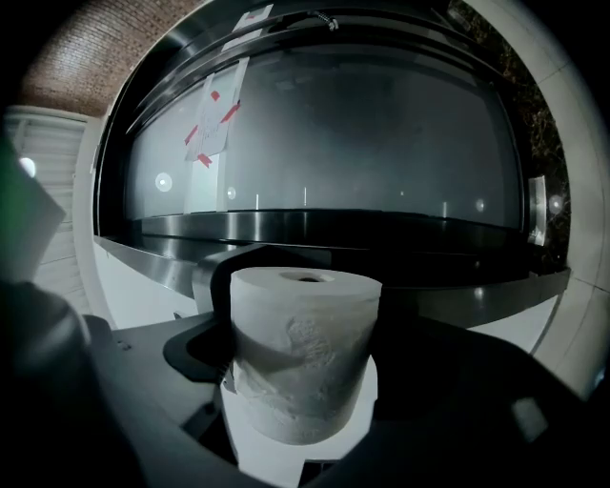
Operator: Find the distance between the surface at (357, 182) and the camera. Report lengths in meters. Return JSON.
Robot: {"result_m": 0.344}
Operator: Note to self: check how much farther the surface at (213, 150) is from the camera than the surface at (395, 196). Report lengths in meters. Return JSON.
Robot: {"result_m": 0.094}
Operator: From where this photo was taken, how far away is the surface at (340, 212)? Report lengths in meters. Return JSON.
Robot: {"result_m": 0.362}
Operator: In this image, is the surface at (300, 191) over 0.68 m away from the camera? Return JSON.
Robot: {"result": false}
